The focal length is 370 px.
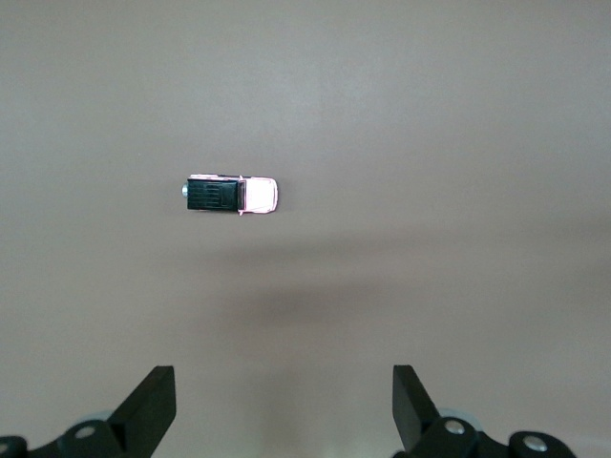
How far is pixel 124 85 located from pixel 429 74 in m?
0.435

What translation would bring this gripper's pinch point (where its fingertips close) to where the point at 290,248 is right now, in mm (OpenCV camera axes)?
(-17, -38, 409)

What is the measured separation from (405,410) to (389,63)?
1.636ft

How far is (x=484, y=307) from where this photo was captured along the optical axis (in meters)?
0.592

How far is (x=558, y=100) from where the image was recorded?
1.741 feet

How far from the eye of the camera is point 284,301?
23.19 inches

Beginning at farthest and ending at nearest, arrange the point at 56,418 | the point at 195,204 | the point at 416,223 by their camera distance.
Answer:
the point at 56,418 → the point at 416,223 → the point at 195,204

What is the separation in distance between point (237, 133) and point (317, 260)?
22.6 centimetres

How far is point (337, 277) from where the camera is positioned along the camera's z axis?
0.582 metres

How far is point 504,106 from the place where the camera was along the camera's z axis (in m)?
0.532

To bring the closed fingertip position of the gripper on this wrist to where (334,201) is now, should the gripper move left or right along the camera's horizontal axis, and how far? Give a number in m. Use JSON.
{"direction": "right", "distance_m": 0.050}

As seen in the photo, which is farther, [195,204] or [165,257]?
[165,257]

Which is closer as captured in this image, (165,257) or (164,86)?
(164,86)

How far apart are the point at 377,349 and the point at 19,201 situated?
0.603 metres

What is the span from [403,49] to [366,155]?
0.154m

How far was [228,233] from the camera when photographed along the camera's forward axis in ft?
1.869

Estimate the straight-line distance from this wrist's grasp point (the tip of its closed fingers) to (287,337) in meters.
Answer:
0.449

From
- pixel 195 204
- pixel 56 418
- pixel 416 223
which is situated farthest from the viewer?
pixel 56 418

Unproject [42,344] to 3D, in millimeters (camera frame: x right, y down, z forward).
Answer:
(-436, 183, 600)

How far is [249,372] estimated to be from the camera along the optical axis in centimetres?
61.0

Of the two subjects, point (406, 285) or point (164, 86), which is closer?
point (164, 86)

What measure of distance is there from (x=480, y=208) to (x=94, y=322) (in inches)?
25.09

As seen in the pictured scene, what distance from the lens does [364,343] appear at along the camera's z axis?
1.977 feet

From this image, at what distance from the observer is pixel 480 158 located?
547 mm

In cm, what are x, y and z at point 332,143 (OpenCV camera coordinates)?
(3.6, -13.1, 54.3)

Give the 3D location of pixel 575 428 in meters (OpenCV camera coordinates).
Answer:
(0.455, 0.334, 0.627)

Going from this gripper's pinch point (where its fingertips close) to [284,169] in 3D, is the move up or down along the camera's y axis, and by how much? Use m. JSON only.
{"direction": "up", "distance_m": 0.157}
